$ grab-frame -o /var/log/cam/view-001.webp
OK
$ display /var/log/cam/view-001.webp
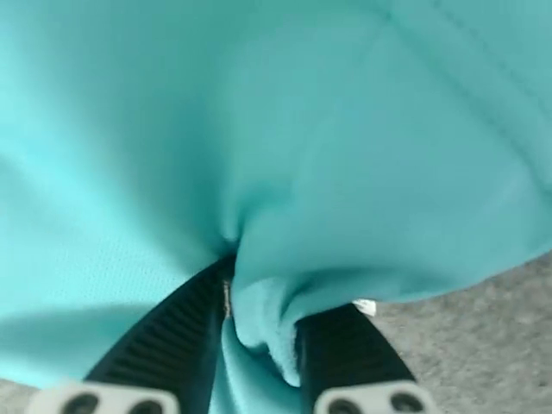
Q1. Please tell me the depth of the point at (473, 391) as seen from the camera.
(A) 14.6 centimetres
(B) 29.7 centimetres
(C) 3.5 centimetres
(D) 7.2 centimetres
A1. (A) 14.6 centimetres

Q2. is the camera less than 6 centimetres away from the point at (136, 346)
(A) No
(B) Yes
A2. (A) No

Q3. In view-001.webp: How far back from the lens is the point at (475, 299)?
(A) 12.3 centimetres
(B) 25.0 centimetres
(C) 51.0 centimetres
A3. (A) 12.3 centimetres

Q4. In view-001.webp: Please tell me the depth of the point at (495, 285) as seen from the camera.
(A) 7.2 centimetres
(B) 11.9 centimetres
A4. (B) 11.9 centimetres

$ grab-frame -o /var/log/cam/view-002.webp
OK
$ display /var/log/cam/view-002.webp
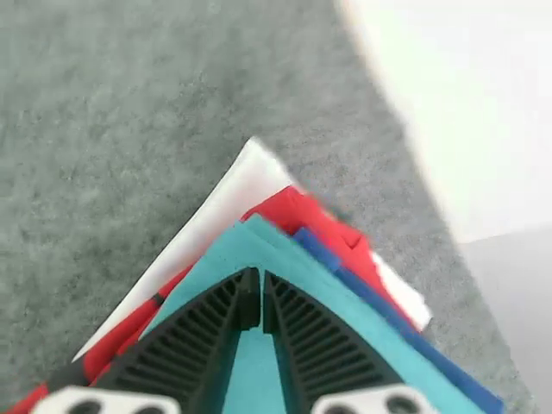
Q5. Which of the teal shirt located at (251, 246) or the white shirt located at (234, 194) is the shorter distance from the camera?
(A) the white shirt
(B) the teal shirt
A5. (B) the teal shirt

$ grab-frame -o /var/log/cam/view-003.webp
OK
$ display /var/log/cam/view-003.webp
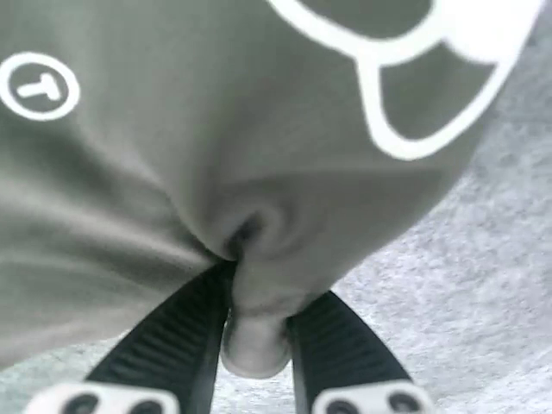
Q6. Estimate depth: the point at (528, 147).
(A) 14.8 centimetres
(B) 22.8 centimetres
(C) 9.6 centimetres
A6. (C) 9.6 centimetres

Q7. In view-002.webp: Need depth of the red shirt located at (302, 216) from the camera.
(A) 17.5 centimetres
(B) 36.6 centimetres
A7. (A) 17.5 centimetres

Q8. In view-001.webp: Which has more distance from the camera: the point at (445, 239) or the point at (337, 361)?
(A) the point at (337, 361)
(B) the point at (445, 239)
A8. (B) the point at (445, 239)

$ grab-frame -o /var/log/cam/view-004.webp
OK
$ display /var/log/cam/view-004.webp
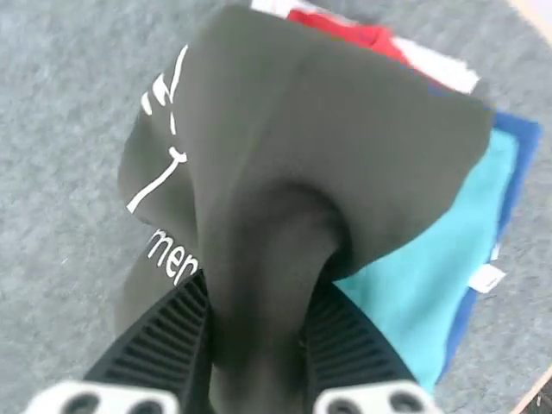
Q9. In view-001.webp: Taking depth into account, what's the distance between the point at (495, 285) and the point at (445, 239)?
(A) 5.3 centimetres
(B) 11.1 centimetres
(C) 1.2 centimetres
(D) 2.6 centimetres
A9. (D) 2.6 centimetres

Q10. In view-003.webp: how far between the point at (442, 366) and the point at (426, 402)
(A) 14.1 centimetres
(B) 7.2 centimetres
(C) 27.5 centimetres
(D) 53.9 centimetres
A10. (A) 14.1 centimetres

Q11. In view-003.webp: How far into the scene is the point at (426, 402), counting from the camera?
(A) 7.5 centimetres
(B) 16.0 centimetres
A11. (A) 7.5 centimetres

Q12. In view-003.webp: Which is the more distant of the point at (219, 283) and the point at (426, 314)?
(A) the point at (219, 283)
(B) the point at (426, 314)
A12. (B) the point at (426, 314)

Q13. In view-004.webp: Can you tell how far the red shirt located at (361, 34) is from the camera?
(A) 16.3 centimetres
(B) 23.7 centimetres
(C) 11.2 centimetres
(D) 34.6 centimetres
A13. (B) 23.7 centimetres

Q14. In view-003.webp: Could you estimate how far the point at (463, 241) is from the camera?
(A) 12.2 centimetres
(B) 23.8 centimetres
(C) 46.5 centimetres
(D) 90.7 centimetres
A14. (A) 12.2 centimetres

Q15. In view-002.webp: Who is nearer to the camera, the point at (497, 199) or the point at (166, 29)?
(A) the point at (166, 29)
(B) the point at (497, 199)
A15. (A) the point at (166, 29)

